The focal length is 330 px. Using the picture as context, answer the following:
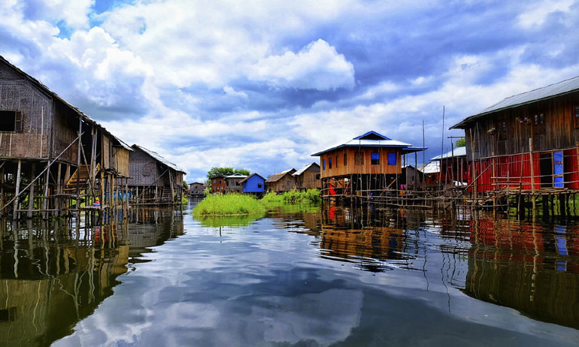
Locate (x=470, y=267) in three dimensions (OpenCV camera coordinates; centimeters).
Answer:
(306, 160, 563)

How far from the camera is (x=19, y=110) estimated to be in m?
14.5

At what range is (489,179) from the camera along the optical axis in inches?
894

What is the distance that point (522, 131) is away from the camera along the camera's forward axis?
19.3 metres

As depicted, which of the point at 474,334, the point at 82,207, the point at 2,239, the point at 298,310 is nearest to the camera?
the point at 474,334

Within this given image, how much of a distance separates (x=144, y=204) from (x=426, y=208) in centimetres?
2728

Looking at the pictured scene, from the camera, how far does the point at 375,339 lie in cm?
311

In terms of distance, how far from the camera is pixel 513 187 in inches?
774

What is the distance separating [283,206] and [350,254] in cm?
2505

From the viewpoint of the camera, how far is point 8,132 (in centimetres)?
1432

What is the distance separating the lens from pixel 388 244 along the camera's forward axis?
828 cm

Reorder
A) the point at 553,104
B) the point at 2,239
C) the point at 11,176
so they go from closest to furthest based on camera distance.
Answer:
the point at 2,239
the point at 553,104
the point at 11,176

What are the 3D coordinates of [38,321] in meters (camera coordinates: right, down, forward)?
(-2.64, 1.56, 3.50)

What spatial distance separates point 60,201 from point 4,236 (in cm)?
715

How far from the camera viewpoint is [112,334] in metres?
3.24

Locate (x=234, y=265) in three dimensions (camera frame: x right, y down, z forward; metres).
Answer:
(-1.03, 1.71, 6.19)

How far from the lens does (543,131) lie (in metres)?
18.4

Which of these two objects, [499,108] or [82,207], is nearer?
[82,207]

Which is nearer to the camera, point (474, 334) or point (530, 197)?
point (474, 334)

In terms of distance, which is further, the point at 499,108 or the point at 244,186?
the point at 244,186

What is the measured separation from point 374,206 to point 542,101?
12414 mm

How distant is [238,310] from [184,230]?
8.75 metres

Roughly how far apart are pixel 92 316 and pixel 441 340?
3630 mm
